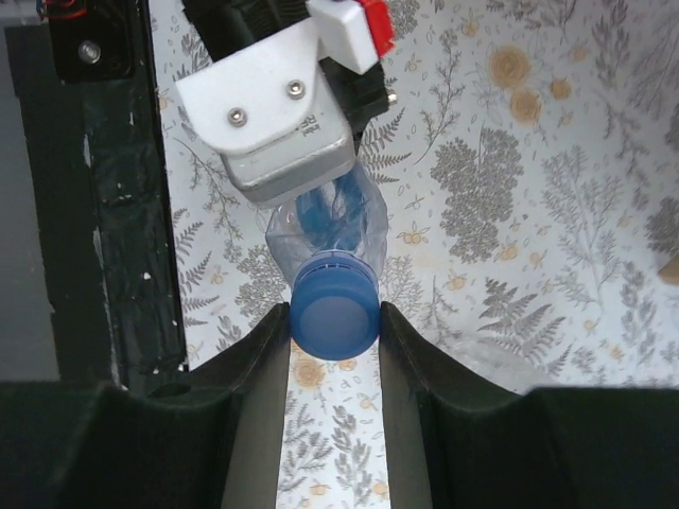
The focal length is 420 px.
Prompt: What gripper opening do I need for the blue cap at pixel x=335, y=301 (mm)? Format: JSON
Response: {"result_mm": 29}

Prompt: Say the depth of the blue cap at pixel x=335, y=301. Give it in mm. Format: JSON
Response: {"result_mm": 136}

Prompt: Roughly how long would you say the blue cap at pixel x=335, y=301 is (mm)? Format: JSON
Response: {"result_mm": 41}

